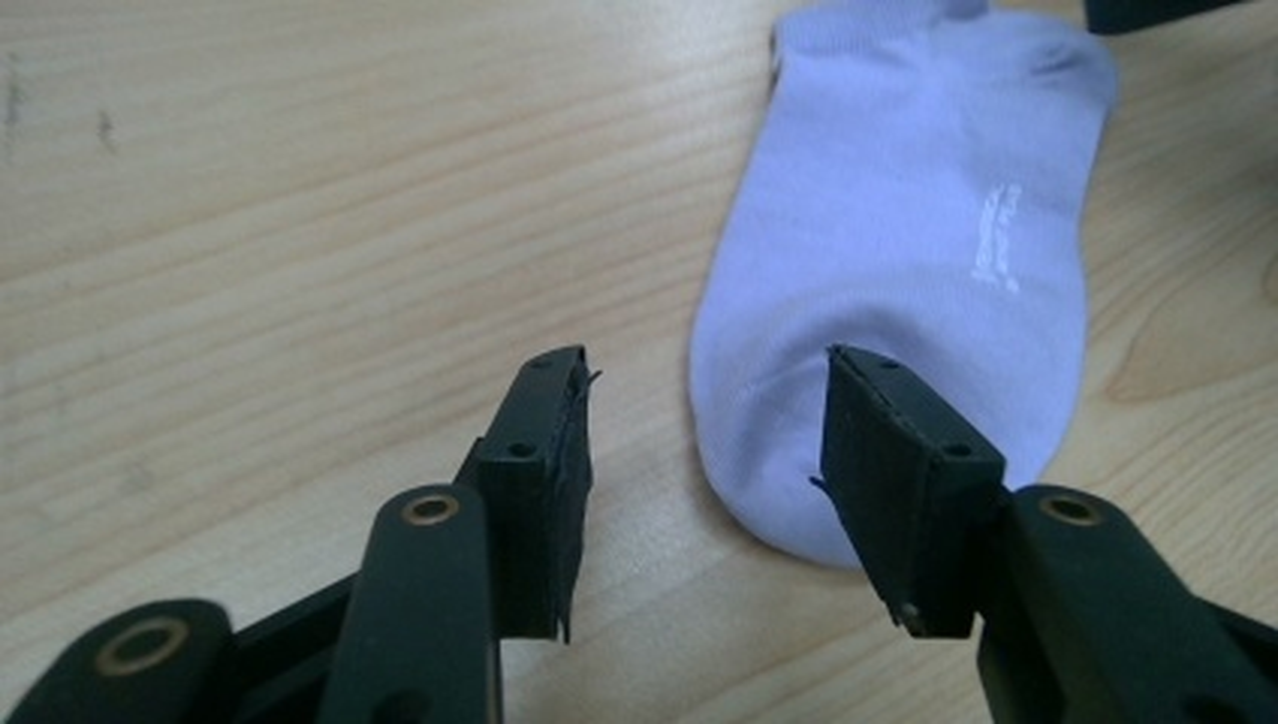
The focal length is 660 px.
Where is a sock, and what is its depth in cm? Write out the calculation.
Pixel: (899, 248)
Edges: (716, 260), (1084, 304)
Span in pixels = √((1084 - 716)² + (304 - 260)²) = 371 px
True span ≈ 8.6 cm
Distance from the camera = focal length × true span / span in pixels = 660 × 8.6 / 371 = 15.3 cm
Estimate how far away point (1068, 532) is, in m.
0.063
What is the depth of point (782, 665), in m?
0.113
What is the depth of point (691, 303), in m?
0.149
